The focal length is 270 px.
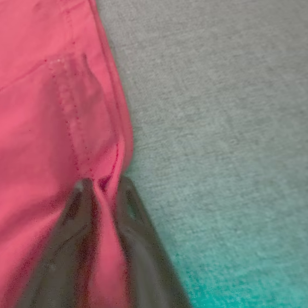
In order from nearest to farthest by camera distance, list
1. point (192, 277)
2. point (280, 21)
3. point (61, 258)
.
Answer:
point (61, 258) < point (192, 277) < point (280, 21)

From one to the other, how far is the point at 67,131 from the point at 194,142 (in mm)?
49

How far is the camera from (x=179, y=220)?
9.5cm

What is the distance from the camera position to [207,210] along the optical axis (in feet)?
0.318

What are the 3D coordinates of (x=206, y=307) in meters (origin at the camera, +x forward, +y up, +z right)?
(0.082, -0.046, 0.016)

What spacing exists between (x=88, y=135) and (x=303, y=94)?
0.296 ft

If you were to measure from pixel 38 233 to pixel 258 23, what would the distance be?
14.4 centimetres

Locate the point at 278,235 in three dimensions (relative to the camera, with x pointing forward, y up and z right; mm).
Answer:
(94, -26, 39)

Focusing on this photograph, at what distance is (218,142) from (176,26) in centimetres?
7.3

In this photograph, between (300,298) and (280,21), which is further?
(280,21)

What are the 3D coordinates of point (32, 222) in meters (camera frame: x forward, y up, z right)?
(0.085, -0.023, -0.041)

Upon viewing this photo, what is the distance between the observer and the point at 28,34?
13.8 cm

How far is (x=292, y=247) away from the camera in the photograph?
0.303 feet

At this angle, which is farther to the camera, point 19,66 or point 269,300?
point 19,66

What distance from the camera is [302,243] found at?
93mm

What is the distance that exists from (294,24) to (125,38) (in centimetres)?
8.4

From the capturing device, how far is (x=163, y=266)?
0.216 feet

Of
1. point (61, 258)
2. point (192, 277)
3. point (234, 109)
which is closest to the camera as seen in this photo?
point (61, 258)

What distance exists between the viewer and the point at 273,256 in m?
0.090

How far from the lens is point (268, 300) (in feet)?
0.278

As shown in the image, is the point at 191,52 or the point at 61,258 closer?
the point at 61,258

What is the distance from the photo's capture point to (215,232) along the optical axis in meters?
0.093
